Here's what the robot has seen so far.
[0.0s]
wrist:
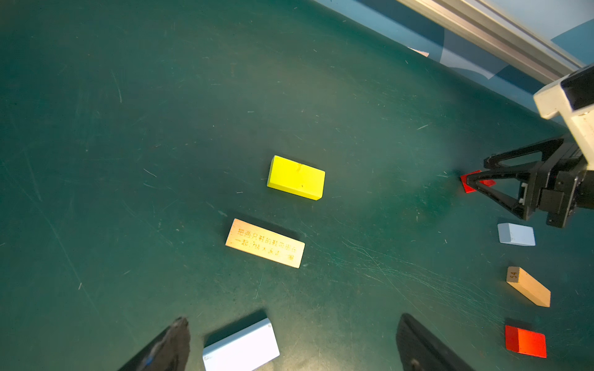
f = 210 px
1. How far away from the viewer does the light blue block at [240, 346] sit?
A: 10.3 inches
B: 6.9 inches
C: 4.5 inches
B: 6.9 inches
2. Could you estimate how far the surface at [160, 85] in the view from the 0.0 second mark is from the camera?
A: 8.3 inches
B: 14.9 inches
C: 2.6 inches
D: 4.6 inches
A: 8.3 inches
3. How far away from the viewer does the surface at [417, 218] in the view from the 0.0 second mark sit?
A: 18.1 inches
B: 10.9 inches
B: 10.9 inches
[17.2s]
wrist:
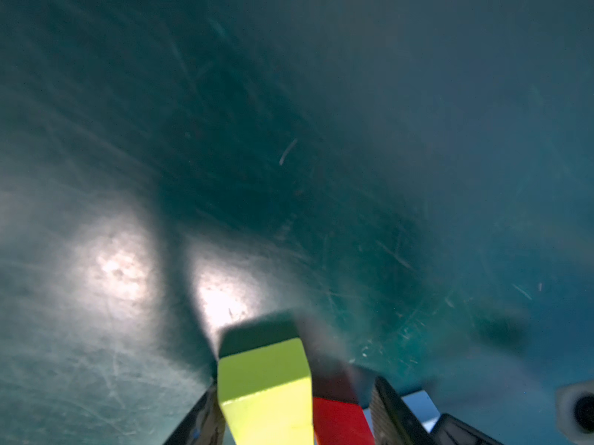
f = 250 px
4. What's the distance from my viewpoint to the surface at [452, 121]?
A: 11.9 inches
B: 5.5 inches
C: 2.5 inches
C: 2.5 inches
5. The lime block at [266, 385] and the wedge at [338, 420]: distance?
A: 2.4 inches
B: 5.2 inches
A: 2.4 inches
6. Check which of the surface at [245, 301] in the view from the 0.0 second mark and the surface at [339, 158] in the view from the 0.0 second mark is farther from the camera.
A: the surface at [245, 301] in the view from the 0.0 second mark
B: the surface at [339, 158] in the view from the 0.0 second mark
B: the surface at [339, 158] in the view from the 0.0 second mark
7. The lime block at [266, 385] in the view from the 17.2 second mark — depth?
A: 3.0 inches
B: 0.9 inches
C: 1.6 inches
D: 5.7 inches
A: 3.0 inches
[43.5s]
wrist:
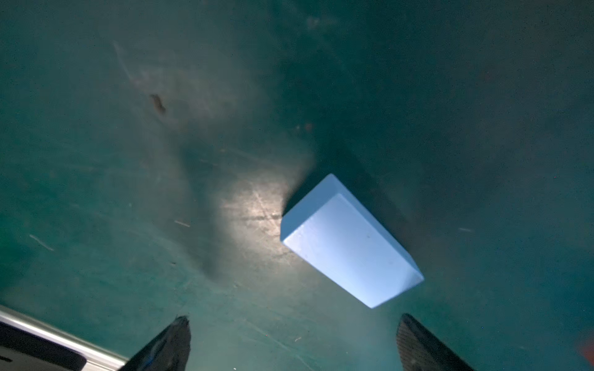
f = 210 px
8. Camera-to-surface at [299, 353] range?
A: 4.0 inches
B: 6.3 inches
B: 6.3 inches
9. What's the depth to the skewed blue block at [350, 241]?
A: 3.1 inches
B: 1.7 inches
A: 3.1 inches
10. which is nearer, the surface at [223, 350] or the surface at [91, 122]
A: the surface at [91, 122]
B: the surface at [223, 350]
A: the surface at [91, 122]
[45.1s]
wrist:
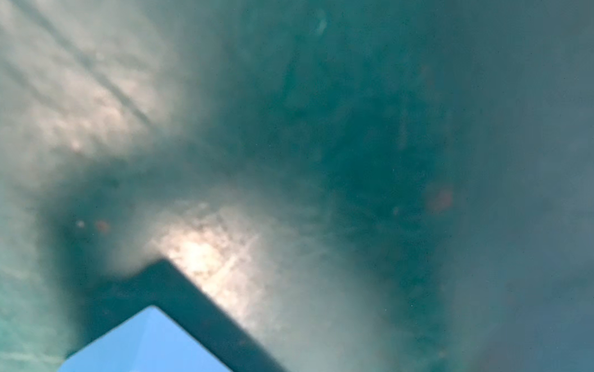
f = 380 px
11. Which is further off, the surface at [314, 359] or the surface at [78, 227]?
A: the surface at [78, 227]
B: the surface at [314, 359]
B: the surface at [314, 359]
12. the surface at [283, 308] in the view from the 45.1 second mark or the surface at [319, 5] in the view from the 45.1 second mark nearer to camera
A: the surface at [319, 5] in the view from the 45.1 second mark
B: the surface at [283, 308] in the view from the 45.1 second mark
A: the surface at [319, 5] in the view from the 45.1 second mark
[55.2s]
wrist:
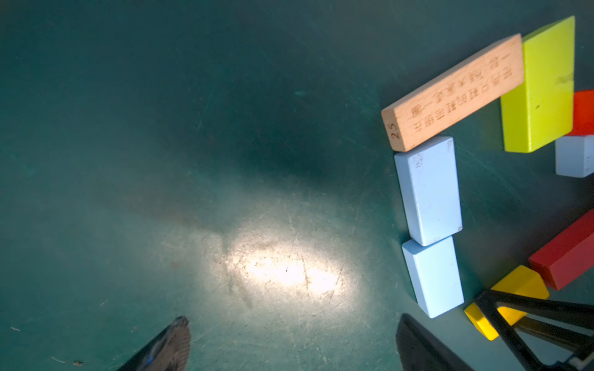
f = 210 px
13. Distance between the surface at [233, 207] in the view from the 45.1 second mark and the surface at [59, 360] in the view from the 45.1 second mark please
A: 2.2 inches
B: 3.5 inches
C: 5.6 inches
A: 2.2 inches
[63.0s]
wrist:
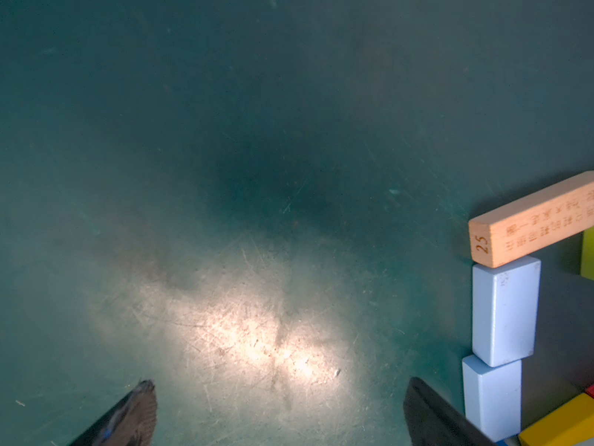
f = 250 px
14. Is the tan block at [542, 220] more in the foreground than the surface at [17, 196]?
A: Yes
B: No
B: No
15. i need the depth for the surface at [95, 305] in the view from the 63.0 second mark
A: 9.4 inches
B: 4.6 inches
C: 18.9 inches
B: 4.6 inches
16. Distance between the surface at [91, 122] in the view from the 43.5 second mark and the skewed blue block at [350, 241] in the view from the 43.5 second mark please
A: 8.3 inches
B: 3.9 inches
B: 3.9 inches
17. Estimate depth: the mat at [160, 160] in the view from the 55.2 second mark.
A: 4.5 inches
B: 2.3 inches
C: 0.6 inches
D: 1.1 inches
A: 4.5 inches
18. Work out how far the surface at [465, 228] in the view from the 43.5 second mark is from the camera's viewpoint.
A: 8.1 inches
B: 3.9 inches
B: 3.9 inches
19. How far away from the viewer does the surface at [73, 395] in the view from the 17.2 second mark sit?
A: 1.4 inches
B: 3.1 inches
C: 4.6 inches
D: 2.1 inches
B: 3.1 inches
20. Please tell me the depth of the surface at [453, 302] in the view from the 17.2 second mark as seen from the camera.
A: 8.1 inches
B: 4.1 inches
B: 4.1 inches
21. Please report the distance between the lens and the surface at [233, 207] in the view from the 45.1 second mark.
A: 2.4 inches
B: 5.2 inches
A: 2.4 inches
